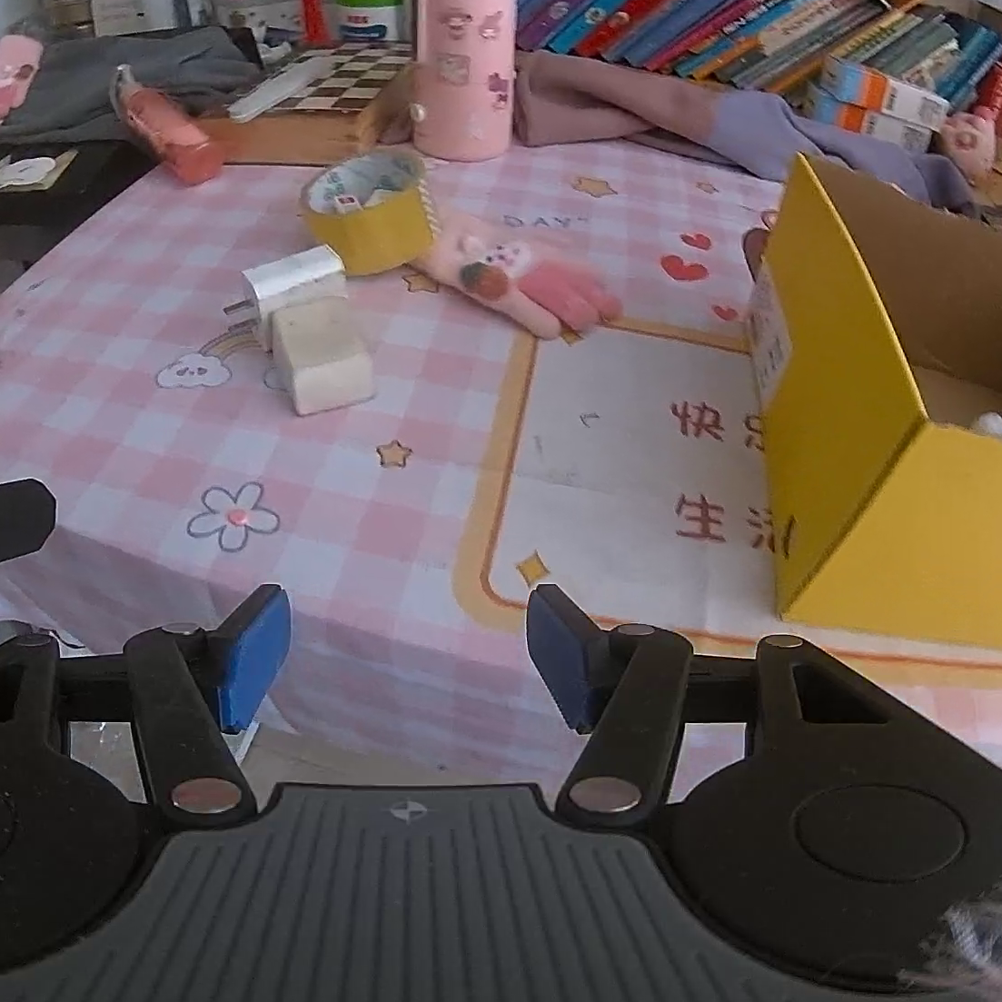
Input: width of the yellow tape roll? No need to be exact.
Output: 0.07 m
Input: From the yellow tape roll at <383, 235>, how far is the pink bottle at <464, 5>? No need to be exact.
Output: 0.23 m
Input: For the yellow box and the pink bottle at <464, 5>, which is farther from the camera?
Output: the pink bottle
